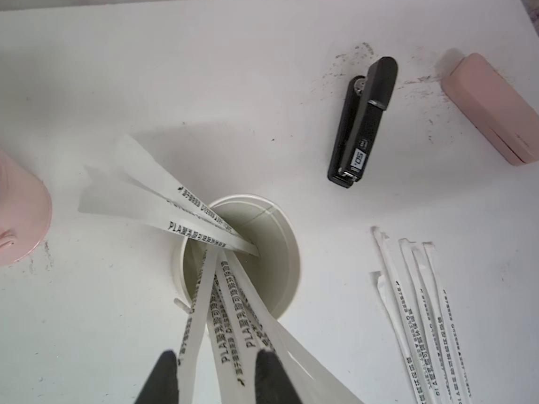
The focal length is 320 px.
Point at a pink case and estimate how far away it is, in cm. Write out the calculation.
Pixel: (488, 99)
Edge pixels: (479, 129), (517, 93)
Apparent size = √((517 − 479)² + (129 − 93)²) = 52 px
Physical size ≈ 7.2 cm
Depth = focal length × physical size ÷ apparent size = 320 × 7.2 ÷ 52 = 44.3 cm
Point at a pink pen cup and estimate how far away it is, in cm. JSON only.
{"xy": [11, 230], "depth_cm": 24.1}
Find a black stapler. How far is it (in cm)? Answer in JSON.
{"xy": [368, 93], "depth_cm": 37.5}
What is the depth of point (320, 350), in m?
0.343
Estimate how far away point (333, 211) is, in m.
0.384
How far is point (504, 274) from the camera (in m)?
0.417
